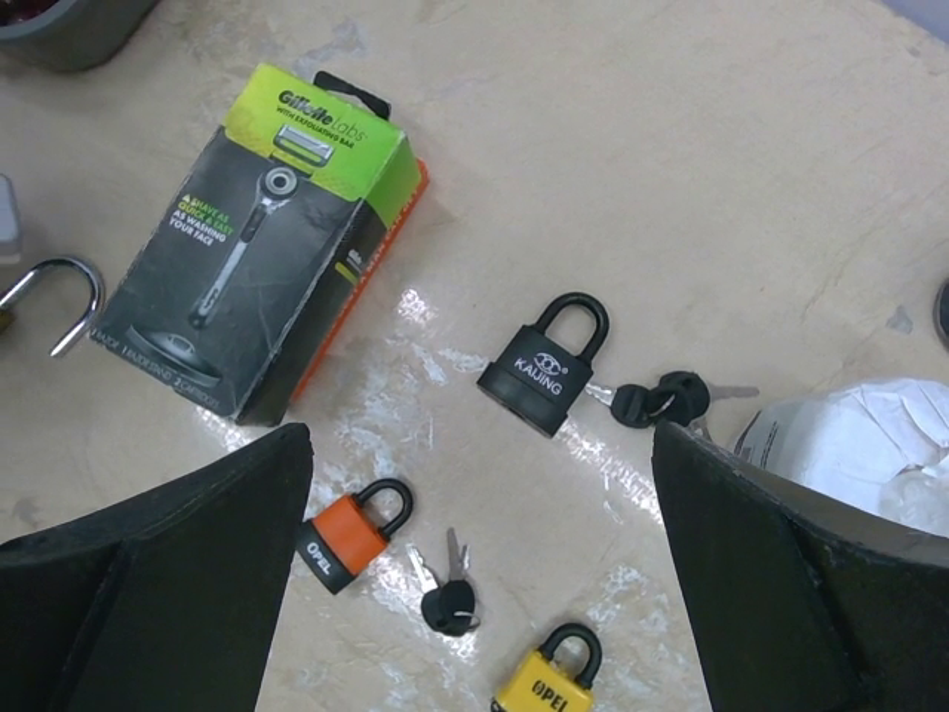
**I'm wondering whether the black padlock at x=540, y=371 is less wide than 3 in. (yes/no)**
Yes.

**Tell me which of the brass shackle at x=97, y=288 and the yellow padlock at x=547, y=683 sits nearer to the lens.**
The yellow padlock.

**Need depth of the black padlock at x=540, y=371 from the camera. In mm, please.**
Roughly 348 mm.

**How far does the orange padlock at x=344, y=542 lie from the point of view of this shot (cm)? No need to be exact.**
Roughly 34 cm.

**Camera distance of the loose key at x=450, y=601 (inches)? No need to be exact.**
Roughly 14 in.

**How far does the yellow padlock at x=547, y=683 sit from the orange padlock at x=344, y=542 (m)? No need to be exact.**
Roughly 0.14 m.

